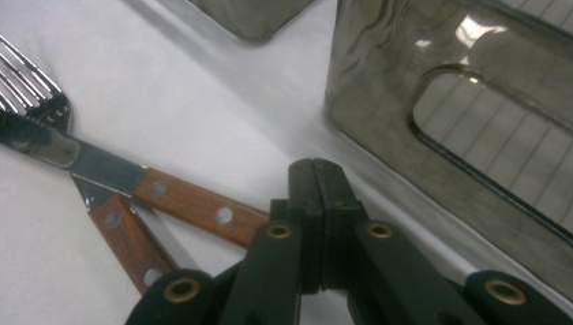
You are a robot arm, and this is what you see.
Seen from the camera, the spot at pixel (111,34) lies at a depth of 15.4 centimetres.
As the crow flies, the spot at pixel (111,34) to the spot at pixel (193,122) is 7.3 centimetres.
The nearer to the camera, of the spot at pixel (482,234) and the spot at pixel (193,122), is the spot at pixel (482,234).
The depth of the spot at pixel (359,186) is 12.1 centimetres.
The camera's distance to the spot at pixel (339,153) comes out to 12.7 centimetres.
